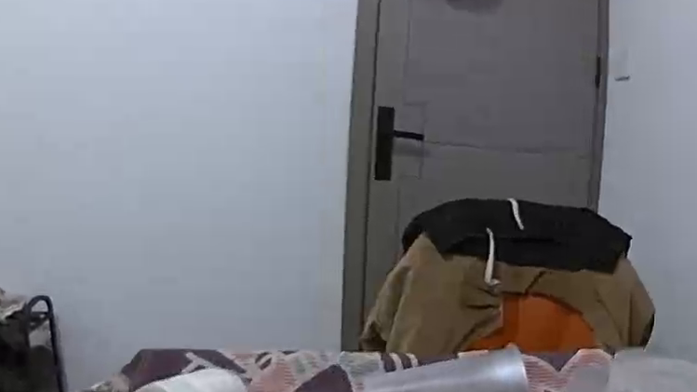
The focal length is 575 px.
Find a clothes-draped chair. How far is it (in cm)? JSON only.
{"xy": [516, 280], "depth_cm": 123.8}
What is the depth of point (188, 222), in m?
1.75
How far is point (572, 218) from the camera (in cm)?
124.8
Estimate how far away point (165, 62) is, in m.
1.61
